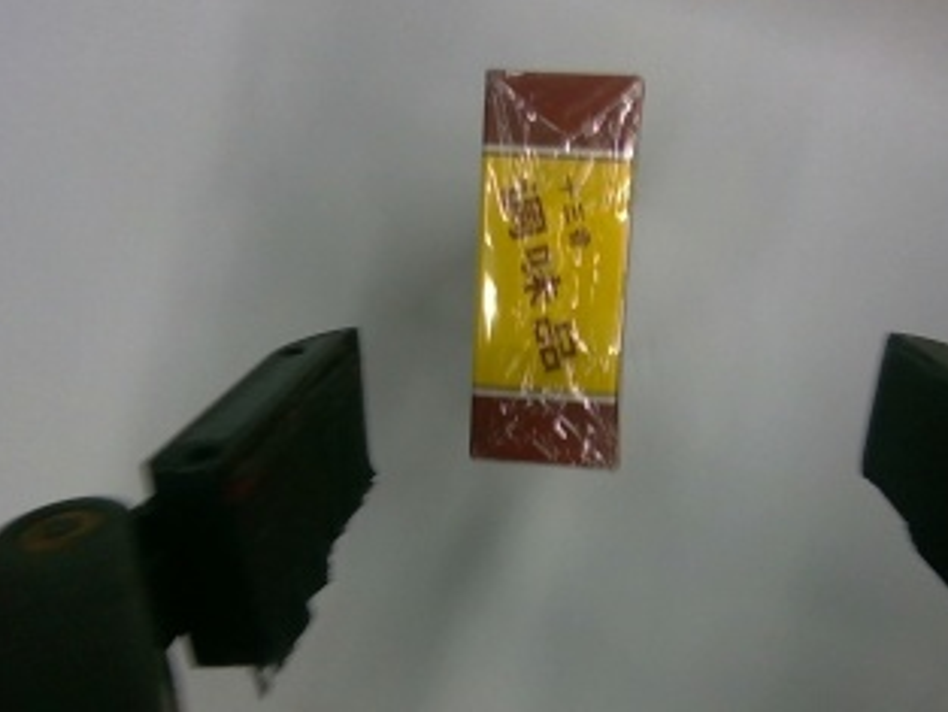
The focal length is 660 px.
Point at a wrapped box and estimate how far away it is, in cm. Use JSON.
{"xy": [555, 268], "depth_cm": 9.7}
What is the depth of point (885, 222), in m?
0.213
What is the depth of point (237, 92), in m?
0.214
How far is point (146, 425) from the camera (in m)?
0.230
